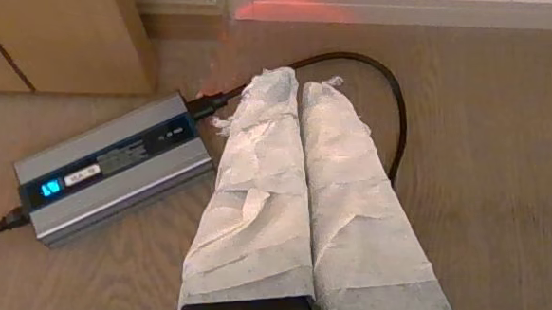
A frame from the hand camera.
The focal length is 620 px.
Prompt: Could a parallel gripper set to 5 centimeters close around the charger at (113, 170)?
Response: No

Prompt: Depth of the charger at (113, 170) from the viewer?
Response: ~74.9 centimeters

